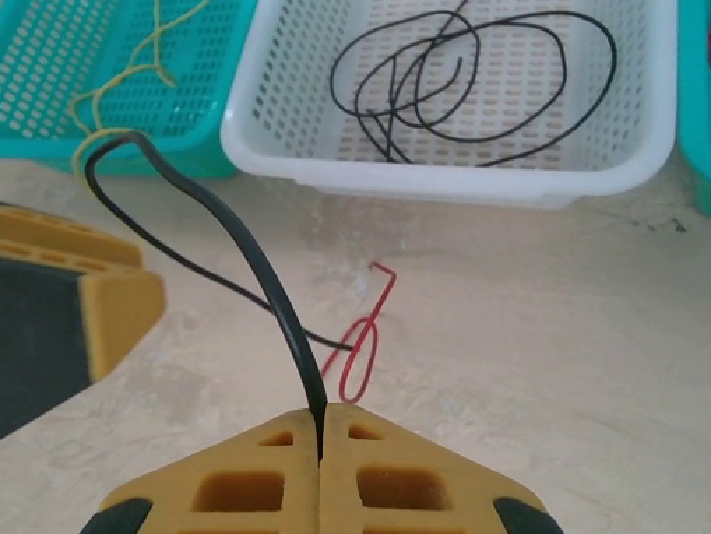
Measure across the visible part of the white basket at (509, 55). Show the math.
Physical span ≈ 26.3 cm
Opposite edges: (242, 55), (675, 55)
Apparent span = 675 − 242 = 433 px
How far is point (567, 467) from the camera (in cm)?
32.5
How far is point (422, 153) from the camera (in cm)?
42.8
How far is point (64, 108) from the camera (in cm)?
54.5
